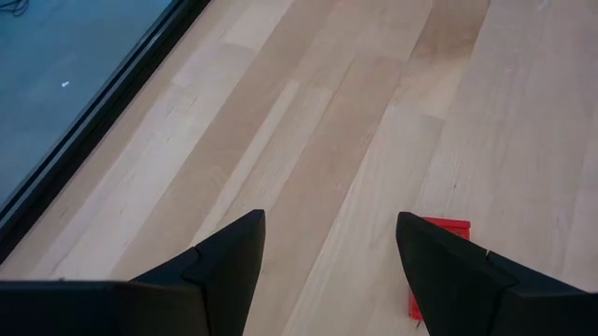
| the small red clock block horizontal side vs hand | Right. |
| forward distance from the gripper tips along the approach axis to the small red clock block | 75 millimeters. |
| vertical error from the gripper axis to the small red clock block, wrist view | 43 millimeters down. |
